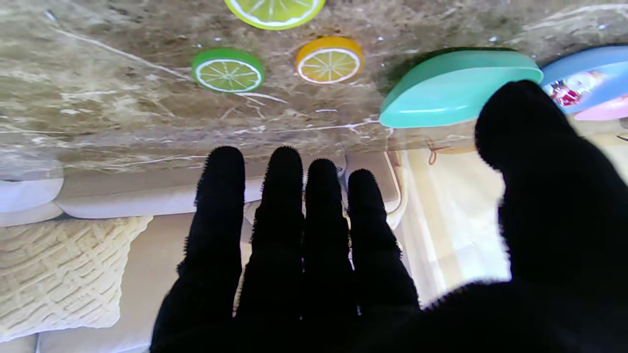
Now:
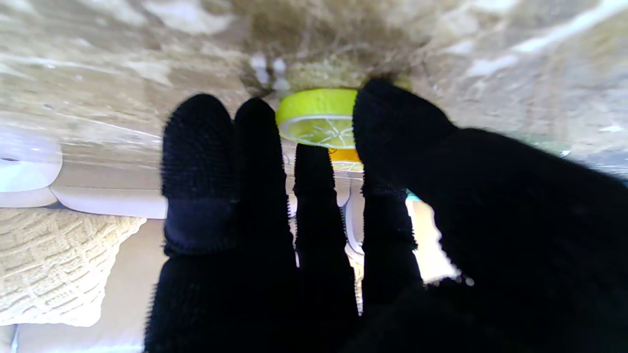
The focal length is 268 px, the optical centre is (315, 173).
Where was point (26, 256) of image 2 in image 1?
[39, 267]
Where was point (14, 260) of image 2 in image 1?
[28, 272]
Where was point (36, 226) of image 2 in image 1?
[45, 238]
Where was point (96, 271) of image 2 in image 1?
[110, 271]
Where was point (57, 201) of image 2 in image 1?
[63, 212]
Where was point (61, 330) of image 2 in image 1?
[82, 332]
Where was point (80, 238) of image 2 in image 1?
[90, 242]
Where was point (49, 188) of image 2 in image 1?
[53, 202]
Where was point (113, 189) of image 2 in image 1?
[116, 191]
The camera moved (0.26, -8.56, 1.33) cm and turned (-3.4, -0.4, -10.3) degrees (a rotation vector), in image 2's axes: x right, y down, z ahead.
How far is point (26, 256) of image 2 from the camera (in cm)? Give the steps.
In image 1: (39, 267)
Lens distortion: too large to triangulate
Estimated depth: about 41.1 cm
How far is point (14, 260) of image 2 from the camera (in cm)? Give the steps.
In image 1: (28, 272)
Lens distortion: too large to triangulate
Estimated depth: about 40.4 cm
